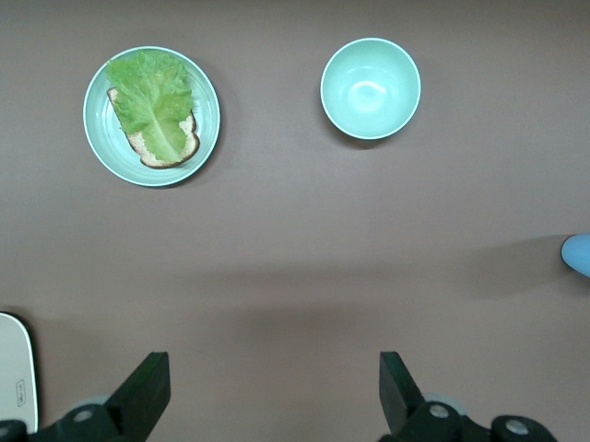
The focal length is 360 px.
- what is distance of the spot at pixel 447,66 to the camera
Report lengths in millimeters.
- 532 millimeters
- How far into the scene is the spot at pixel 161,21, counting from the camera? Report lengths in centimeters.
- 53.2 centimeters
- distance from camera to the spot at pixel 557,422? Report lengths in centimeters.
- 57.5 centimeters
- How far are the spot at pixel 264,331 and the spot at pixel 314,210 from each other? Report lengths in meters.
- 0.210 meters
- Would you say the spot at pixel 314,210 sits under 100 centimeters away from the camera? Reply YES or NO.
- YES
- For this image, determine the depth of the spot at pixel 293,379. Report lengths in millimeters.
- 575 millimeters
